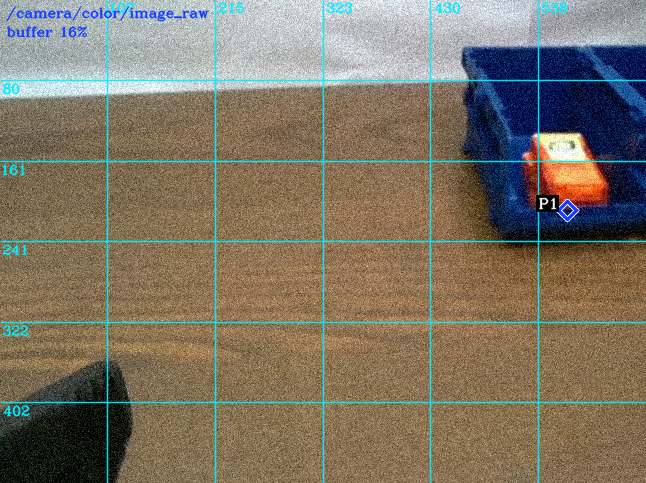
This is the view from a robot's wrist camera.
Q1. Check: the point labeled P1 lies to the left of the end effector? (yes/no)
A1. no

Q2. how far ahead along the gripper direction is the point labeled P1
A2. 26.3 cm

